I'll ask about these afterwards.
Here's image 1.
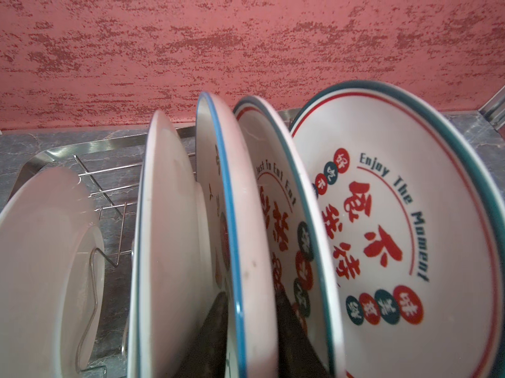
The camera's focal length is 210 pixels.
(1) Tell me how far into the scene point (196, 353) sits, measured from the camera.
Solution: approximately 6.4 cm
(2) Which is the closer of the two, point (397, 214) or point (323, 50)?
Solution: point (397, 214)
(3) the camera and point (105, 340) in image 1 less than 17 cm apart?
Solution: no
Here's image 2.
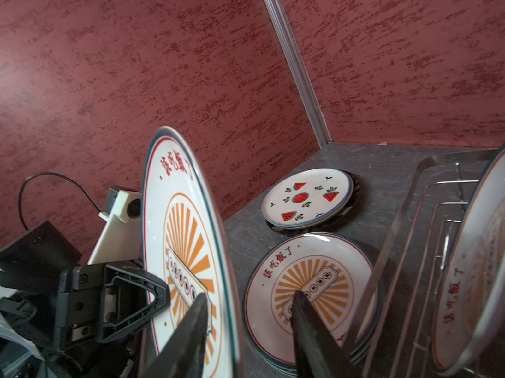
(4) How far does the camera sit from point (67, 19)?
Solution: approximately 48.6 cm
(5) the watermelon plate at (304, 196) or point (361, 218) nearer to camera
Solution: point (361, 218)
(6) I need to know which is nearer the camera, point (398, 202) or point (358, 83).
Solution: point (398, 202)
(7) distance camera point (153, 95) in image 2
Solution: approximately 58.5 cm
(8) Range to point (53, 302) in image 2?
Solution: approximately 26.1 cm
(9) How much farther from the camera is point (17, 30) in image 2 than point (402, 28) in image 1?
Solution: 15.7 cm
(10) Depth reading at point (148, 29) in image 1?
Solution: approximately 28.0 cm
